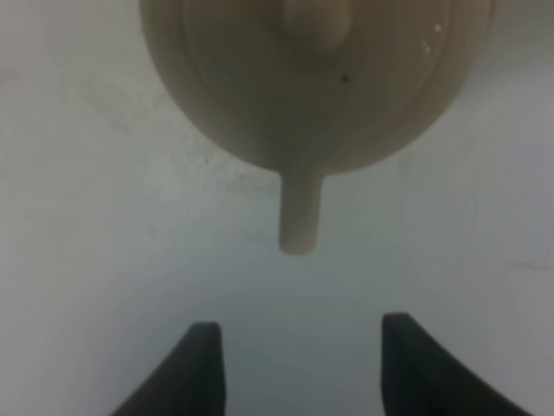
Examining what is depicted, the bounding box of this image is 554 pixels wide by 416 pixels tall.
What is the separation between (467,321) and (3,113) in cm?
21.4

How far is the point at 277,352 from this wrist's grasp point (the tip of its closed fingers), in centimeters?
13.6

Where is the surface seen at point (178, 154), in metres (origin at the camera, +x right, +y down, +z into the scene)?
(-0.040, -0.022, 0.211)

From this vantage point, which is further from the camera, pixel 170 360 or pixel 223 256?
pixel 223 256

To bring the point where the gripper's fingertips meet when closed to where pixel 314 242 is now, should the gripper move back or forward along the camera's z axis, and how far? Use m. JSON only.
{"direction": "forward", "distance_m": 0.099}

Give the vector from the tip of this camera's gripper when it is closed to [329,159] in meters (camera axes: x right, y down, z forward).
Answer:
(0.010, -0.042, 0.011)

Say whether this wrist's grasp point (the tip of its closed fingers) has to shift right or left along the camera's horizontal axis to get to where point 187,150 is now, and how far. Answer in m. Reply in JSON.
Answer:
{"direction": "left", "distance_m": 0.039}

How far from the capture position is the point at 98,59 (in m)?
0.201

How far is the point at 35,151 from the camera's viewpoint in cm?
22.2

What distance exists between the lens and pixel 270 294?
235 mm

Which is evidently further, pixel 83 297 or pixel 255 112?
pixel 83 297

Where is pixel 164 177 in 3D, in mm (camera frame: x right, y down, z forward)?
(-47, -13, 216)

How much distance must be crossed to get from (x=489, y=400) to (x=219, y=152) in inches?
5.80

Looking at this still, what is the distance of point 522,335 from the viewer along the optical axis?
0.233 metres

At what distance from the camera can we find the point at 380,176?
0.205 metres

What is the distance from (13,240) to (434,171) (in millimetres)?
187

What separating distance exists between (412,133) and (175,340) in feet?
0.552

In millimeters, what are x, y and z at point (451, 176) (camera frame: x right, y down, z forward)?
(66, -12, 202)

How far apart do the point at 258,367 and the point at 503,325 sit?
11.3cm

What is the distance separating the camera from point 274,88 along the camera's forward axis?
120 mm

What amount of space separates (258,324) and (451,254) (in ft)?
0.300

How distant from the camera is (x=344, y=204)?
212 mm

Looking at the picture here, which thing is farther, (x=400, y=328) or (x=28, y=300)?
(x=28, y=300)

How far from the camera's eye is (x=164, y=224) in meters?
0.225

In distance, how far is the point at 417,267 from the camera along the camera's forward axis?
22.2 centimetres
